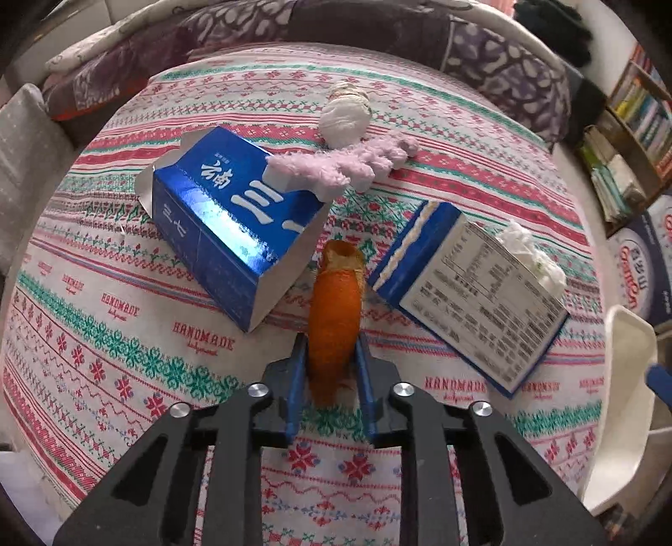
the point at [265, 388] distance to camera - 79 millimeters
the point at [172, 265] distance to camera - 139 millimeters
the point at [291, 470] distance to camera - 101 millimeters
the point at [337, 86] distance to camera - 175 millimeters
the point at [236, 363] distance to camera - 121 millimeters
